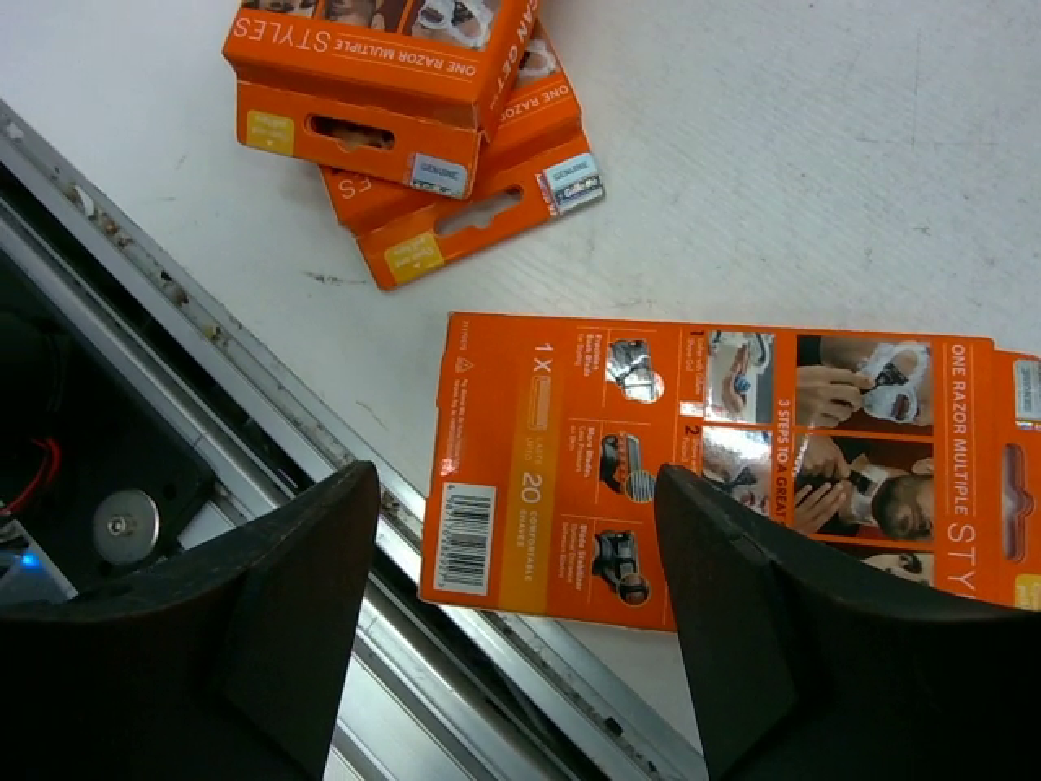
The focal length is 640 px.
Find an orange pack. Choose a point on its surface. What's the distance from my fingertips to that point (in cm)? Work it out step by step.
Where the fingertips would meet: at (504, 469), depth ≈ 14.9 cm
Orange pack: at (387, 90), depth ≈ 21.6 cm
Forward = object depth − fingertip depth = 21.6 − 14.9 = 6.7 cm
Right of the fingertips ≈ -4.1 cm
Down from the fingertips ≈ -12.0 cm
Distance = √(forward² + right² + down²) = √(6.7² + (-4.1)² + (-12.0)²) = 14.3 cm
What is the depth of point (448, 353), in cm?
22.2
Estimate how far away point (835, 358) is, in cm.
20.0
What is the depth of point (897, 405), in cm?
19.5
